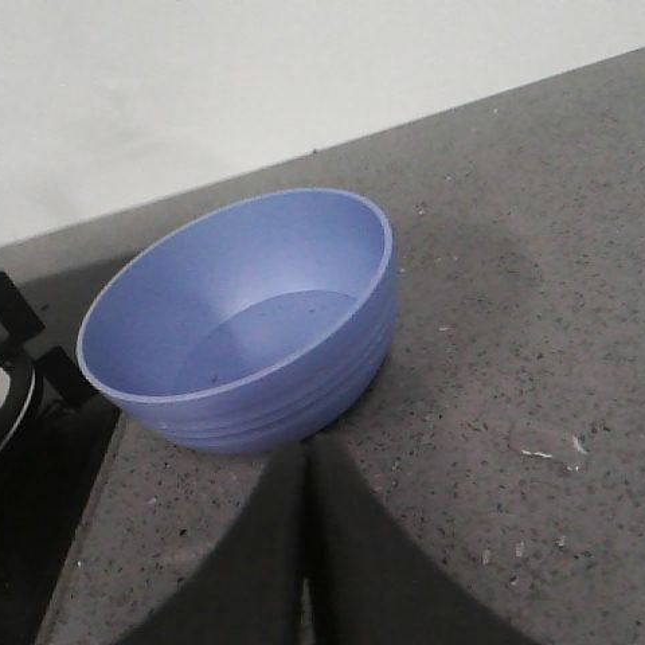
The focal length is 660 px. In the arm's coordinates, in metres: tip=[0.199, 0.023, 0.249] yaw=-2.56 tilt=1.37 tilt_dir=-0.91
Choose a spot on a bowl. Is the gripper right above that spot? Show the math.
Bowl: pixel (246, 328)
Where the gripper would land: below the picture
Error right in the picture: about -0.069 m
Error up in the picture: about 0.210 m
Picture right, in the arm's axes = (cos(yaw), sin(yaw)) = (cos(-2.56), sin(-2.56)) = (-0.836, -0.549)
Picture up, in the arm's axes = (-sin(yaw), cos(yaw)) = (0.549, -0.836)
Move = error right * picture right + error up * picture up = -0.069 * (-0.836, -0.549) + 0.210 * (0.549, -0.836) = (0.173, -0.138) m
Goal = tip + move = (0.199, 0.023) + (0.173, -0.138) = (0.372, -0.115) m
Distance to move = sqrt(0.173^2 + (-0.138)^2) = 0.221 m
Lined up (within 0.02 m)? 0.221 >= 0.02, so no
